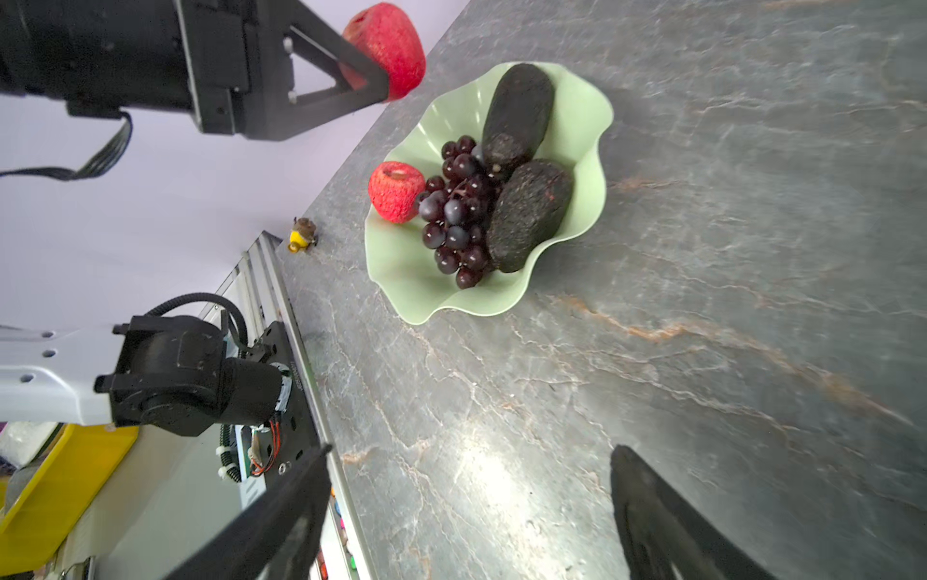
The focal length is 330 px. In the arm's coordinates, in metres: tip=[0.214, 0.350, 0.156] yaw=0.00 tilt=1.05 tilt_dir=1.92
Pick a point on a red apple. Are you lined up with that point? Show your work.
Red apple: at (395, 191)
Where the gripper would land if it went straight down: (583, 463)
Error right in the picture ≈ -0.110 m
Error up in the picture ≈ 0.199 m
Picture right, in the arm's axes = (cos(yaw), sin(yaw)) = (cos(0.00), sin(0.00)) = (1.000, 0.000)
Picture up, in the arm's axes = (-sin(yaw), cos(yaw)) = (0.000, 1.000)
Move = error right · picture right + error up · picture up = -0.110 · (1.000, 0.000) + 0.199 · (0.000, 1.000) = (-0.110, 0.199) m
New position = tip + move = (0.214, 0.350) + (-0.110, 0.199) = (0.104, 0.549) m
Length of the move = √((-0.110)² + 0.199²) = 0.227 m
Lined up (within 0.02 m)? 0.227 ≥ 0.02, so no
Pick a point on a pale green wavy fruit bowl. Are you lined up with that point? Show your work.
Pale green wavy fruit bowl: at (582, 105)
Where the gripper would land if it went straight down: (583, 463)
Error right in the picture ≈ 0.051 m
Error up in the picture ≈ 0.217 m
Picture right, in the arm's axes = (cos(yaw), sin(yaw)) = (cos(0.00), sin(0.00)) = (1.000, 0.000)
Picture up, in the arm's axes = (-sin(yaw), cos(yaw)) = (0.000, 1.000)
Move = error right · picture right + error up · picture up = 0.051 · (1.000, 0.000) + 0.217 · (0.000, 1.000) = (0.051, 0.217) m
New position = tip + move = (0.214, 0.350) + (0.051, 0.217) = (0.265, 0.567) m
Length of the move = √(0.051² + 0.217²) = 0.223 m
Lined up (within 0.02 m)? 0.223 ≥ 0.02, so no
